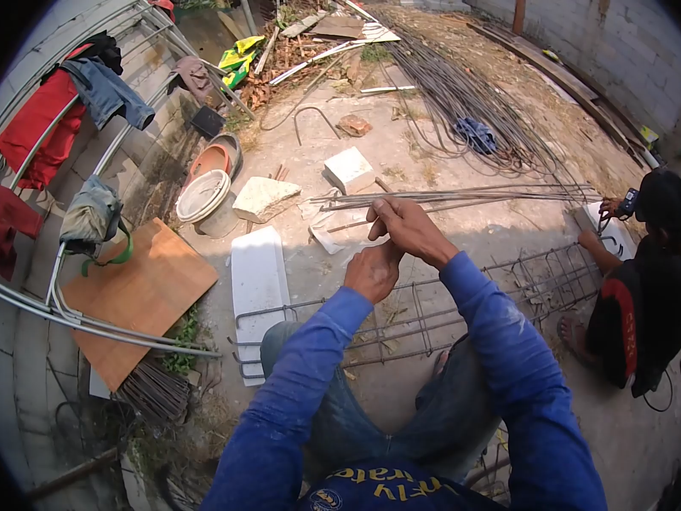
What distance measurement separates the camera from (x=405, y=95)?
4.755 feet

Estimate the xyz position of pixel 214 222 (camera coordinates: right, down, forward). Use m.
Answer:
(-0.551, -0.150, 1.048)

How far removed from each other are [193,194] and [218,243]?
0.27 meters

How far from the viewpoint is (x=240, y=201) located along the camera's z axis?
1.11 metres

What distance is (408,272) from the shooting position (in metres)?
0.92

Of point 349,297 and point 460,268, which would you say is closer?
point 460,268

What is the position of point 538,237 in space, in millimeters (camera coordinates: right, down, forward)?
(841, -89, 882)

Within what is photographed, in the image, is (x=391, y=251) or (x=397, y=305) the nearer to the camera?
(x=391, y=251)

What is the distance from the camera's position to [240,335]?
82.7cm

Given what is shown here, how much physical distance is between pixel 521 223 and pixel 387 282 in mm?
894

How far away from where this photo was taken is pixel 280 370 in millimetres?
348

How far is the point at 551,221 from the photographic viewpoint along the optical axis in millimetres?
890

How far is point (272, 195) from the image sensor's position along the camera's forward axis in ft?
3.60

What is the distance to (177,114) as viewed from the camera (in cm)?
127.0

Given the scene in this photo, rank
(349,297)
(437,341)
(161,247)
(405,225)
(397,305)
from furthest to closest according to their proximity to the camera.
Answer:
(161,247)
(397,305)
(437,341)
(349,297)
(405,225)

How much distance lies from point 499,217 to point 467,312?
0.85 metres

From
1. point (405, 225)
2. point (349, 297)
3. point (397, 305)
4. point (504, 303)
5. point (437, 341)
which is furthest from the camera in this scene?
point (397, 305)

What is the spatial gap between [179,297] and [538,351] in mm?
1096

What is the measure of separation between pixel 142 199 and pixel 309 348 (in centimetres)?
137.6

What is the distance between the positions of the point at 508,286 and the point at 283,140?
138.1cm

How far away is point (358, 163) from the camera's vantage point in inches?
43.51

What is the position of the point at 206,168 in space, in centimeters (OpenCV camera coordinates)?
(-82.4, -54.4, 139.7)

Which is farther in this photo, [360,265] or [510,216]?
[510,216]
